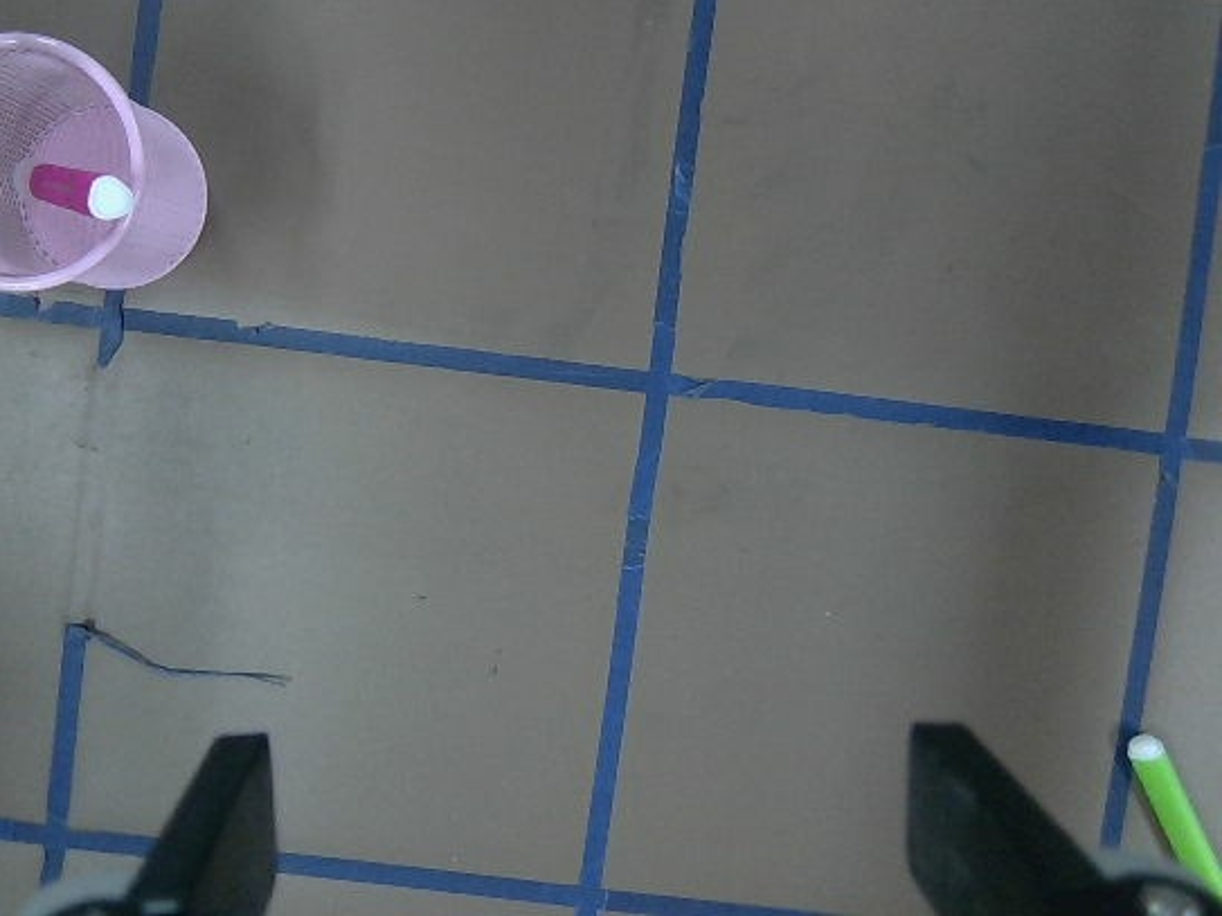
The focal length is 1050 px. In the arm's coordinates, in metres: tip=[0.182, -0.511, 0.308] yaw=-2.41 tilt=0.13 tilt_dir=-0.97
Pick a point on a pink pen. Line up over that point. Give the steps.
Pink pen: at (104, 196)
Spot straight below the gripper: (525, 517)
Offset right in the picture ≈ -0.140 m
Offset up in the picture ≈ 0.124 m
Picture right, in the arm's axes = (cos(yaw), sin(yaw)) = (cos(-2.41), sin(-2.41)) = (-0.744, -0.668)
Picture up, in the arm's axes = (-sin(yaw), cos(yaw)) = (0.668, -0.744)
Move = offset right × picture right + offset up × picture up = -0.140 × (-0.744, -0.668) + 0.124 × (0.668, -0.744) = (0.187, 0.001) m
Target = tip + move = (0.182, -0.511) + (0.187, 0.001) = (0.369, -0.510) m
Distance to move = √(0.187² + 0.001²) = 0.187 m
Lined up before moving (within 0.02 m)? 0.187 ≥ 0.02, so no
